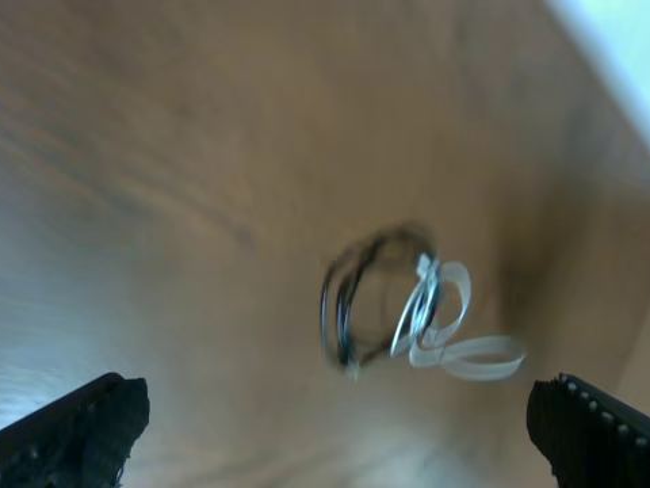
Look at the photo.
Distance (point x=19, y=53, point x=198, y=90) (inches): 3.7
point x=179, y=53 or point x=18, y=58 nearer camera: point x=18, y=58
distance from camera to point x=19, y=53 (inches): 9.2
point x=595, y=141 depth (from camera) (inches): 23.2
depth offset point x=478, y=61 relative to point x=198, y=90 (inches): 5.3
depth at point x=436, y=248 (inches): 18.2
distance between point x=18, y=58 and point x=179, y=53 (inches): 3.3
